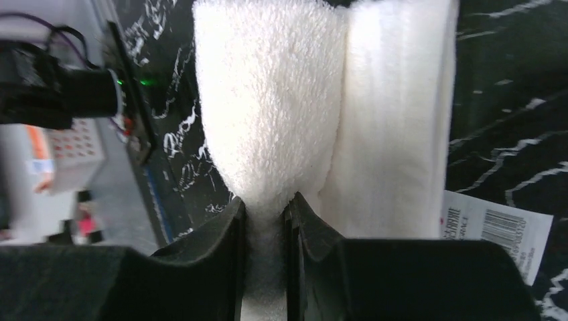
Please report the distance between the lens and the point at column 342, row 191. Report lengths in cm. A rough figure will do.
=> 14 centimeters from the camera.
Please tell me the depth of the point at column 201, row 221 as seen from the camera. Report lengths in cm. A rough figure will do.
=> Maybe 30 centimeters.
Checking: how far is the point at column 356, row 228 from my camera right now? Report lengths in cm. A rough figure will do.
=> Maybe 14 centimeters.
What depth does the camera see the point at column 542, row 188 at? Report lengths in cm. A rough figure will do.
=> I'd estimate 10 centimeters.
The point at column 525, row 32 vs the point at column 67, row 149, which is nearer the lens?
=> The point at column 525, row 32 is closer to the camera.
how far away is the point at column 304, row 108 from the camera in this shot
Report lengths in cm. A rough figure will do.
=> Depth: 13 centimeters.
